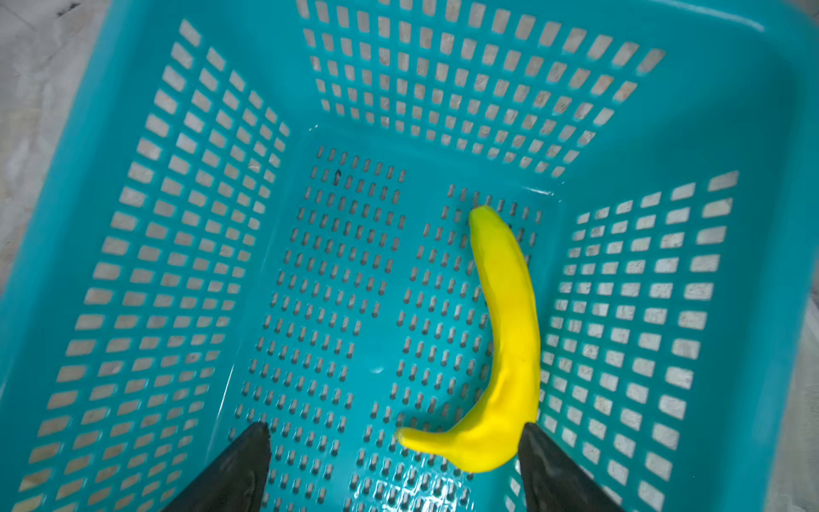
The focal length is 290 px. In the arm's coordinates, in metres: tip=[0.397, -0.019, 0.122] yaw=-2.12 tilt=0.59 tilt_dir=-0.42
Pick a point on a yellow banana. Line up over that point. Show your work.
Yellow banana: at (504, 337)
Spot straight below the gripper: (406, 369)
Gap right in the picture ≈ 0.059 m
Gap up in the picture ≈ 0.023 m
Picture right, in the arm's axes = (cos(yaw), sin(yaw)) = (cos(-2.12), sin(-2.12)) = (-0.522, -0.853)
Picture up, in the arm's axes = (-sin(yaw), cos(yaw)) = (0.853, -0.522)
Move = gap right · picture right + gap up · picture up = 0.059 · (-0.522, -0.853) + 0.023 · (0.853, -0.522) = (-0.011, -0.062) m
New position = tip + move = (0.397, -0.019) + (-0.011, -0.062) = (0.386, -0.081) m
Distance to move = √((-0.011)² + (-0.062)²) = 0.063 m
Lined up before the move (within 0.02 m)? 0.063 ≥ 0.02, so no
